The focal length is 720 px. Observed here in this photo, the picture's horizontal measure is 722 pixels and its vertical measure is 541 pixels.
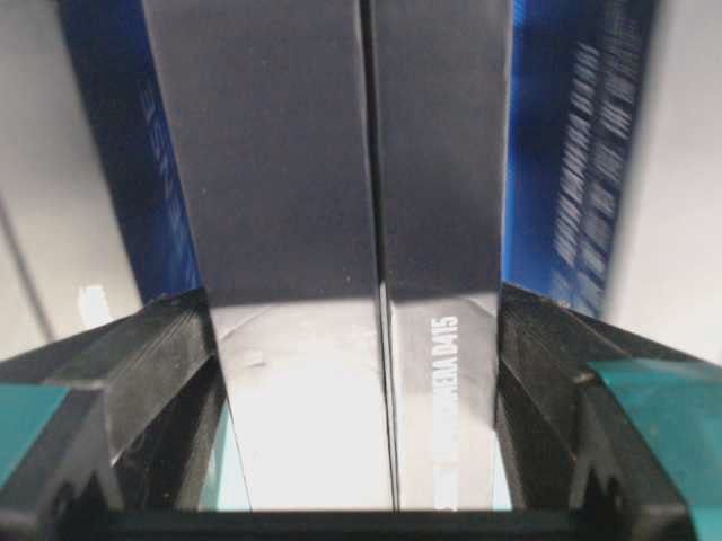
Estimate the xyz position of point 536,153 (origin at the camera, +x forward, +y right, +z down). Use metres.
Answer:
(0.198, 0.051, -0.031)

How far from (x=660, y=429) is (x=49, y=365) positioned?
0.084 metres

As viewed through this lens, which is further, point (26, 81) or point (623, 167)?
point (623, 167)

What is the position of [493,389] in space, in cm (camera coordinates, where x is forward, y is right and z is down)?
(13.7, 2.7, 2.4)

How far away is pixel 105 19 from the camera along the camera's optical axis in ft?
0.488

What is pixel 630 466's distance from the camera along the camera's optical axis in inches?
3.43

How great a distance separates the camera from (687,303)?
0.545ft

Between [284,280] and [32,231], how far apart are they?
0.193ft

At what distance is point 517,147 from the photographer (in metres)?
0.217

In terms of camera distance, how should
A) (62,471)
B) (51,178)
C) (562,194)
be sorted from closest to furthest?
1. (62,471)
2. (51,178)
3. (562,194)

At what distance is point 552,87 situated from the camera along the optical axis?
18.0 centimetres

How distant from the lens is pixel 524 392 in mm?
140

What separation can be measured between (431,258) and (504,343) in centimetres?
2.4

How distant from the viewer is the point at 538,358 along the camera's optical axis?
116 mm

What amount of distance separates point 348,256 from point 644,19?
72mm

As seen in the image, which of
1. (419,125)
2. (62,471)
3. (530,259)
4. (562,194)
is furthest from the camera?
(530,259)

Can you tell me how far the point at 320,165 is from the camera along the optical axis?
115 millimetres

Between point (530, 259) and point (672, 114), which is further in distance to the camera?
point (530, 259)

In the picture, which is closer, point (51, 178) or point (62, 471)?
point (62, 471)

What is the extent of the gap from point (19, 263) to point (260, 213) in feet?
0.208

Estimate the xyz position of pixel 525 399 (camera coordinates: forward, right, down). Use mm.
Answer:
(139, 34, 26)

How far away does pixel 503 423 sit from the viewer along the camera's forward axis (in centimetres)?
14.1

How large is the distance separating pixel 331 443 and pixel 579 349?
0.055 metres
